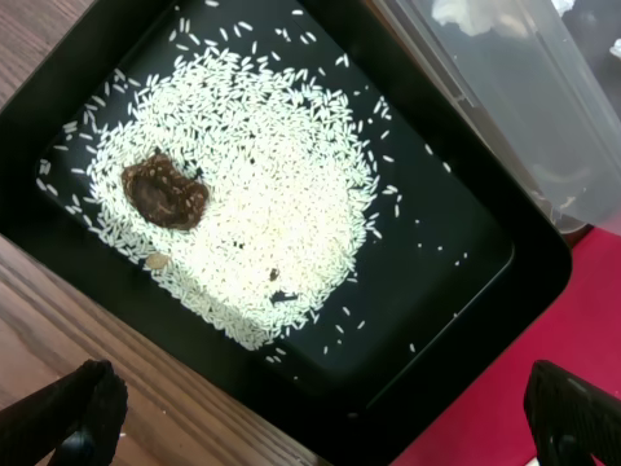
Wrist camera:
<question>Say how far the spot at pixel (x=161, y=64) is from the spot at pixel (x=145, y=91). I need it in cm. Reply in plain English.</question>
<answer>Between the spot at pixel (x=161, y=64) and the spot at pixel (x=145, y=91), the distance is 1.6 centimeters.</answer>
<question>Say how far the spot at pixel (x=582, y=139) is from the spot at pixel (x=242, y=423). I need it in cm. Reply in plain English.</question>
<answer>Between the spot at pixel (x=582, y=139) and the spot at pixel (x=242, y=423), the distance is 25.2 centimeters.</answer>
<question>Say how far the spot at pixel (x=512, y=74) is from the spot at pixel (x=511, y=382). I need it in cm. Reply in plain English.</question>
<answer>Between the spot at pixel (x=512, y=74) and the spot at pixel (x=511, y=382), the distance is 21.1 centimeters.</answer>
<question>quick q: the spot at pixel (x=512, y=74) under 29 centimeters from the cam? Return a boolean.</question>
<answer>true</answer>
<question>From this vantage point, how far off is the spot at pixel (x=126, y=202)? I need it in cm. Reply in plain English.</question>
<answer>The spot at pixel (x=126, y=202) lies at roughly 23.0 centimeters from the camera.</answer>
